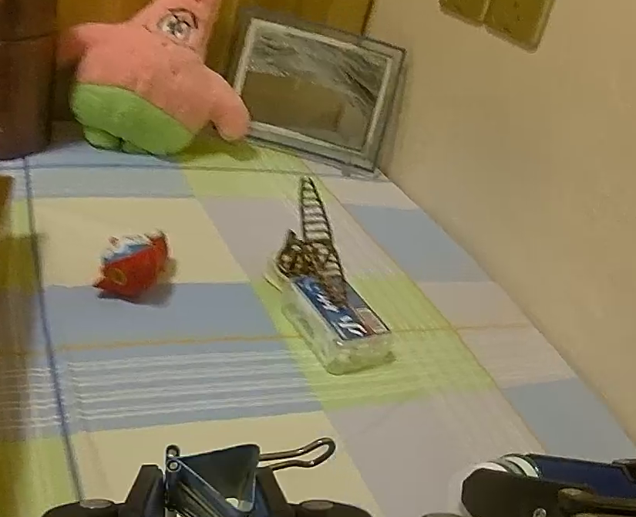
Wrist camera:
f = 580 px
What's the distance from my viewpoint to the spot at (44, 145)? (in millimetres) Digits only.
591
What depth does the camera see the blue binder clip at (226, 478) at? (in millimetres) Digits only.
129
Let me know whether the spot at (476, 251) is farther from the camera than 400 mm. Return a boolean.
True
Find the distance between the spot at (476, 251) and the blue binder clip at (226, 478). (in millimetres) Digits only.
572
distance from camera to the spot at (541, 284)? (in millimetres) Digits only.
576
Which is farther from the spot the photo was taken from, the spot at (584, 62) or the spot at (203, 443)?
spot at (584, 62)
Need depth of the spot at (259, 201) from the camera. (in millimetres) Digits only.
619
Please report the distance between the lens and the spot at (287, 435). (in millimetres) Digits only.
358
